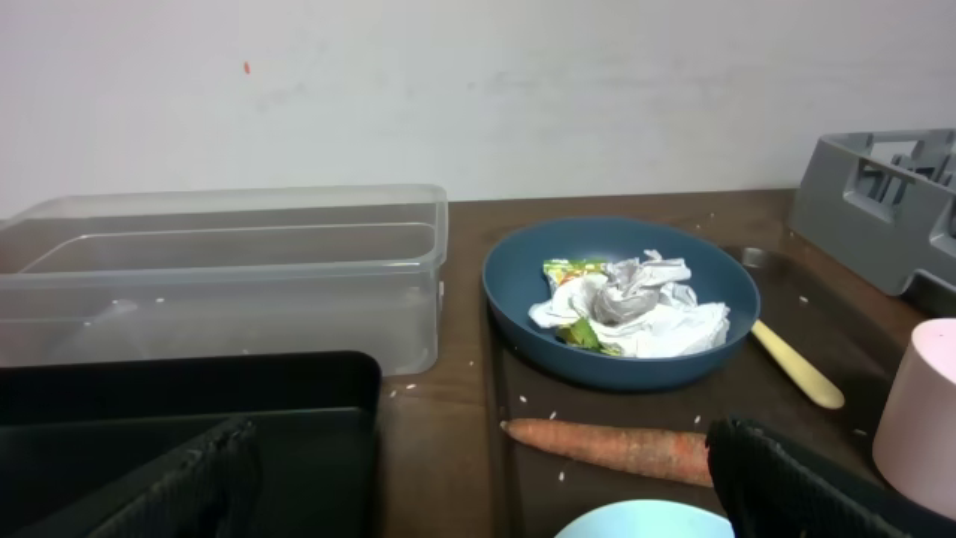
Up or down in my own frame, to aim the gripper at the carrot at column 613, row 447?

Down

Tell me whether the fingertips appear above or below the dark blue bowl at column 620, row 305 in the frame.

Below

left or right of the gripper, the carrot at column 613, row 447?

Right

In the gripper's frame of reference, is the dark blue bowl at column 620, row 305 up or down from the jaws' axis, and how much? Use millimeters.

99 mm down

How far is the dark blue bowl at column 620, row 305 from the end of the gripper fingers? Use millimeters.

262 mm

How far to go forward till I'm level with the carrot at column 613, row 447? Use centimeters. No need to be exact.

13 cm

